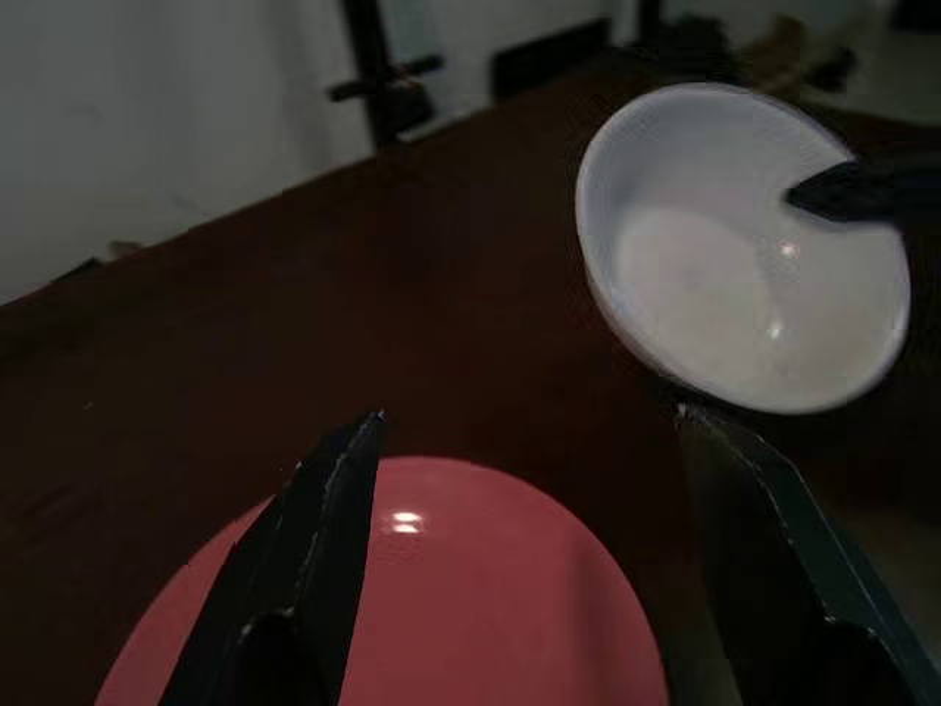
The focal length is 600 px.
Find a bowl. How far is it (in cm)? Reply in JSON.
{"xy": [743, 287], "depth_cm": 29.2}
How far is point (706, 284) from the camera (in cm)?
29.1
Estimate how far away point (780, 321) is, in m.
0.283
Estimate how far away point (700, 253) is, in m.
0.296
